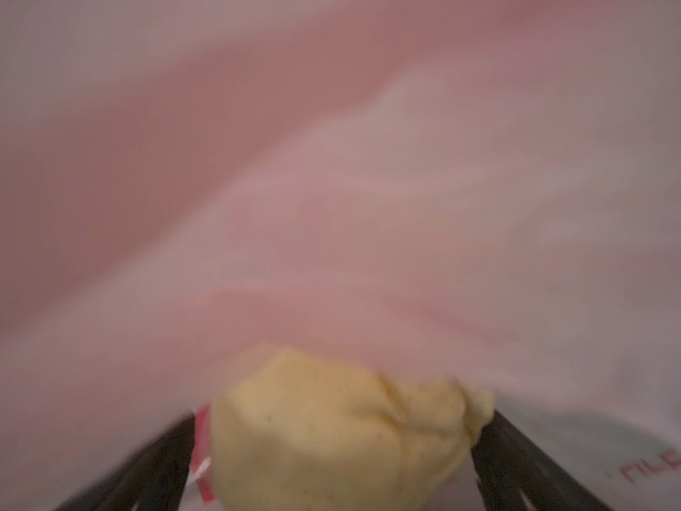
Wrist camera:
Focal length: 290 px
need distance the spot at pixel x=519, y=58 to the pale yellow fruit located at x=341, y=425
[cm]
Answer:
Around 22.4 centimeters, point to point.
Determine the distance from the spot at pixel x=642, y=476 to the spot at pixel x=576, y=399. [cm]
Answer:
2.7 centimeters or so.
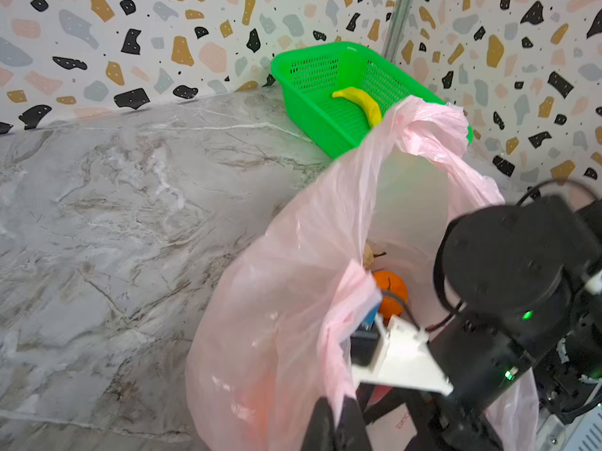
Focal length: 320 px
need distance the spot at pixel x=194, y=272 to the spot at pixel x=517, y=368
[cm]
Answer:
Around 39.5 centimeters, point to point.
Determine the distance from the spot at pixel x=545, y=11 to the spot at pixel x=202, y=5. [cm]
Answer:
65.3 centimeters or so.
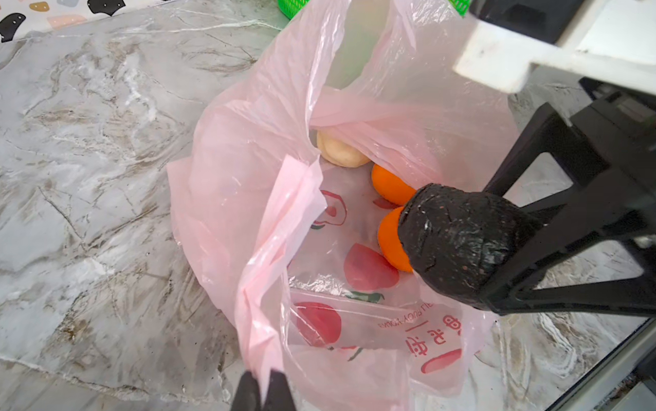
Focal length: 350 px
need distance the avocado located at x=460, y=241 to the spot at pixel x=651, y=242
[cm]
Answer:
Around 6.7 centimeters, point to point.
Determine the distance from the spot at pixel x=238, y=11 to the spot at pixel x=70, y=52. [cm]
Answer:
27.4 centimeters or so.
